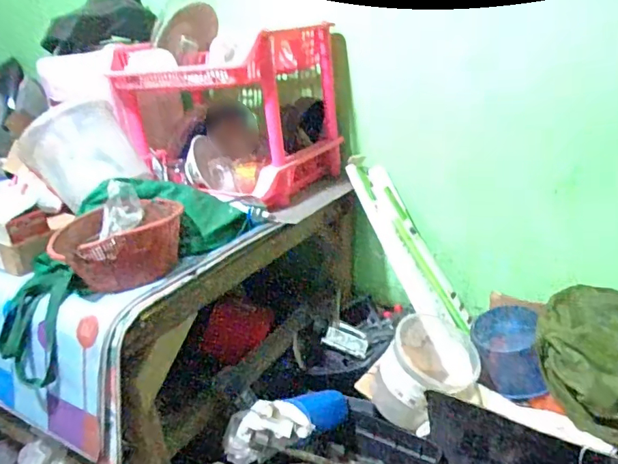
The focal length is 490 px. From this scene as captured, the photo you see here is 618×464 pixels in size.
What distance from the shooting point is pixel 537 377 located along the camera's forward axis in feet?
3.19

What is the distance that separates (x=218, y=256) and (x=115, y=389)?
0.27 m

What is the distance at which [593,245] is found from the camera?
1076 mm

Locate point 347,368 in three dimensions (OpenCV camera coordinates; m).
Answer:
(0.088, 0.312, 1.124)

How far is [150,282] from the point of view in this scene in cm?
77.7

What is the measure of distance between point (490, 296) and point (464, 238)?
151 mm

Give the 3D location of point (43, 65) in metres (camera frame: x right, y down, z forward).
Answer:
(-0.608, -0.383, 1.130)

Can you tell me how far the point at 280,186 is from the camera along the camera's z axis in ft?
3.38

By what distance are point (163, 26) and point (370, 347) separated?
843 millimetres

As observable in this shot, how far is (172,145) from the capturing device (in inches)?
46.70

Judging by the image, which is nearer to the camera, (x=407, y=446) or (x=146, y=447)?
(x=146, y=447)

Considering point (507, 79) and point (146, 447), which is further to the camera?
point (507, 79)

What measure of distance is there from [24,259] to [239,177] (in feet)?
1.43

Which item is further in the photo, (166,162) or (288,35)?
(166,162)

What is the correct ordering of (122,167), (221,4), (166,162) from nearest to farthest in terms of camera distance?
(122,167), (166,162), (221,4)

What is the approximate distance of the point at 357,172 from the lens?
1.13m

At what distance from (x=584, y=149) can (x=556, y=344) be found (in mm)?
419

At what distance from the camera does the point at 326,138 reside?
116.3 cm

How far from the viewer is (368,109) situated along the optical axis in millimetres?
1144

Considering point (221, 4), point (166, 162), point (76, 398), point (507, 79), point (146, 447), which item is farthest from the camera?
point (221, 4)

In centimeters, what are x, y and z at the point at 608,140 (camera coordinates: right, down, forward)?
(61.2, -18.8, 100.7)

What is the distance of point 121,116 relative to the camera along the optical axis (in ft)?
3.79

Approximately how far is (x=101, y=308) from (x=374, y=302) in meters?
0.74
